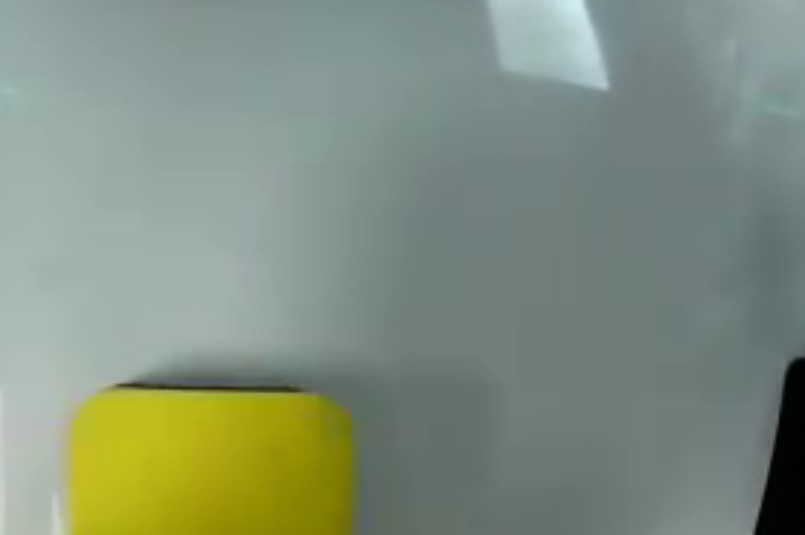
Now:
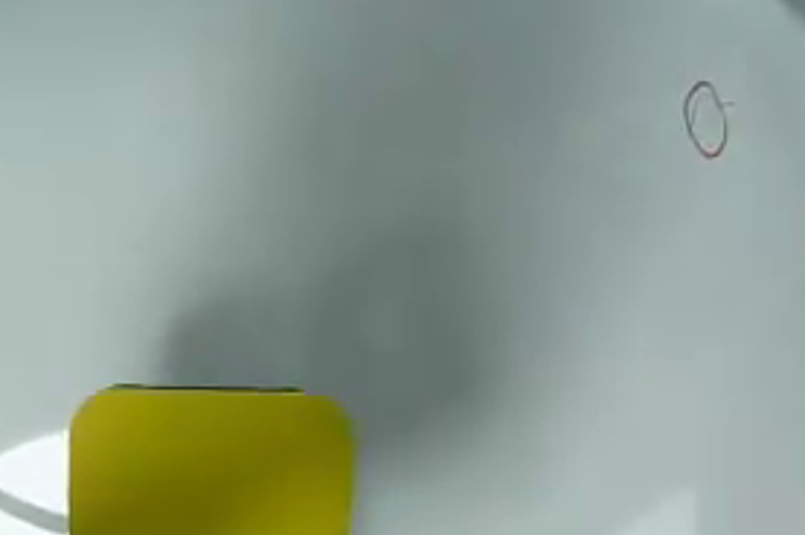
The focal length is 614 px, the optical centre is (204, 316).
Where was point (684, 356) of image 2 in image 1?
[212, 149]
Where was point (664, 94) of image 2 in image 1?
out of view
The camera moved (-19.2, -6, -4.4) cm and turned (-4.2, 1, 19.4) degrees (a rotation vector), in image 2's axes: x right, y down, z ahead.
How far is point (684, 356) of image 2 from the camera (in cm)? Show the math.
Same point in image 1: (212, 149)
Lens distortion: too large to triangulate
Depth ≈ 17.5 cm
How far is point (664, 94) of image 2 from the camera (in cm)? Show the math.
Same point in image 1: out of view, so can't triangulate
Depth ≈ 17.8 cm
